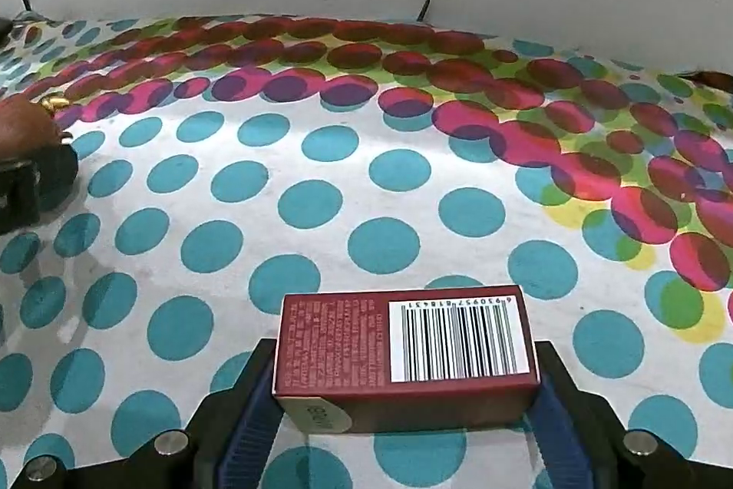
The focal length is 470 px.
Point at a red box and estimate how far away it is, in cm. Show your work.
Location: (400, 360)
Edges: (275, 365), (534, 355)
Span in pixels = sqrt((534 - 275)**2 + (365 - 355)**2) = 259 px
Actual span ~ 6.1 cm
Depth = focal length * actual span / span in pixels = 470 * 6.1 / 259 = 11.1 cm
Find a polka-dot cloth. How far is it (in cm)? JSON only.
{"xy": [711, 263], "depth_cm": 15.6}
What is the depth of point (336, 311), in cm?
11.3
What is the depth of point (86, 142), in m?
0.207
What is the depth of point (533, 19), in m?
0.258
